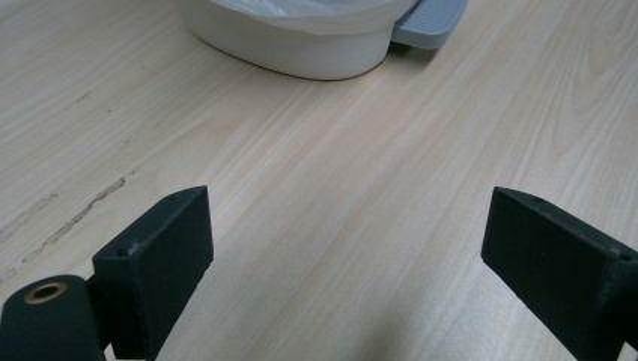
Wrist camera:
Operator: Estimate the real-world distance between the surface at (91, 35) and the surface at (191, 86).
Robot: Approximately 11.3 cm.
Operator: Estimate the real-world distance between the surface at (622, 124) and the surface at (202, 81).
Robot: Approximately 26.8 cm.
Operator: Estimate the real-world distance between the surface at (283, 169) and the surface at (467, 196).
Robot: Approximately 10.2 cm.
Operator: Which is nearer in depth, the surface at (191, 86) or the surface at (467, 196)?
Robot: The surface at (467, 196).
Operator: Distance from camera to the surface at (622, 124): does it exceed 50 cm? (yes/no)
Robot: No.
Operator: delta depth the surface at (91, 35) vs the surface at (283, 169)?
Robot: Approximately 7.0 cm.
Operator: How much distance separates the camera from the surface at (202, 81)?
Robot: Approximately 22.6 cm.
